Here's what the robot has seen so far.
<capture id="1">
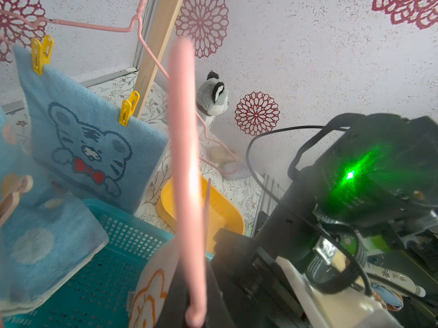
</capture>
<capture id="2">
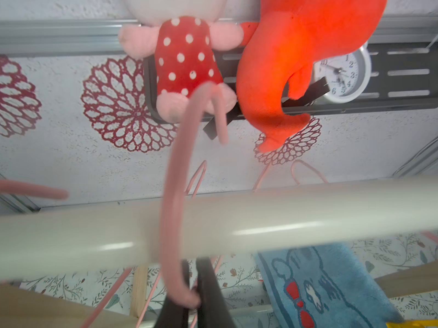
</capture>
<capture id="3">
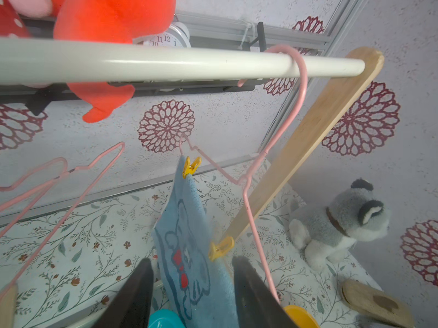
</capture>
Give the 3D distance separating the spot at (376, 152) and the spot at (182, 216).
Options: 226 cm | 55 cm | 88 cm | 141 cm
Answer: 55 cm
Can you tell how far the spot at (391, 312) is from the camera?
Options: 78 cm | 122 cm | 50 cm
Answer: 50 cm
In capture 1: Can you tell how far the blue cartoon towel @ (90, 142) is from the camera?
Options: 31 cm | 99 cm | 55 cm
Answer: 31 cm
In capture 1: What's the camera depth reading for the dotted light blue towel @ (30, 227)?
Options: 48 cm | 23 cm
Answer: 23 cm
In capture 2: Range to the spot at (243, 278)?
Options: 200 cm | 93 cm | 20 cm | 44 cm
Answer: 44 cm
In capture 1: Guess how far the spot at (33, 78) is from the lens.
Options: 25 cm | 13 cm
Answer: 25 cm
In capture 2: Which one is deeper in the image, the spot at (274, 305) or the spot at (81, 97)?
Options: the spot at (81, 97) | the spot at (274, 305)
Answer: the spot at (274, 305)
